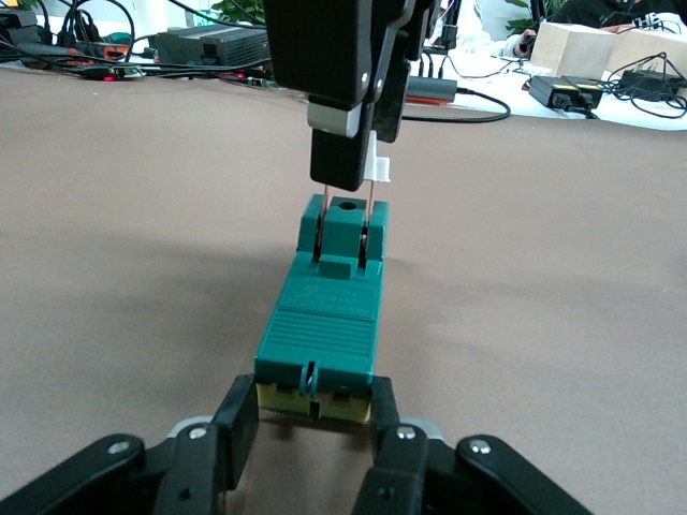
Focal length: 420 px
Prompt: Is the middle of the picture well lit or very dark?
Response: Well lit

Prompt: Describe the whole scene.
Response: Black gripper fingers at the bottom of the view hold a teal and pale yellow part, while another black device reaches down to its far end. They are above a plain brownish surface. Cables, dark electronic boxes, light-coloured blocks and some green leaves can be seen in the background.

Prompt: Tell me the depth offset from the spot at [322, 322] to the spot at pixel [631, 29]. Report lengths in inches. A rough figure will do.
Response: 26

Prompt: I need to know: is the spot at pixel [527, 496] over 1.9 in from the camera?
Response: Yes

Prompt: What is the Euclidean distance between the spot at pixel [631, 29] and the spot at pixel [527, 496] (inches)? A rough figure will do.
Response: 41

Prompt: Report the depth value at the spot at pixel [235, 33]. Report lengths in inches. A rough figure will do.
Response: 28

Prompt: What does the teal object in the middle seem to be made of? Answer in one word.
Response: Plastic

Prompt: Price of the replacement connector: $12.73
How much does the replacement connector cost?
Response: $12.73

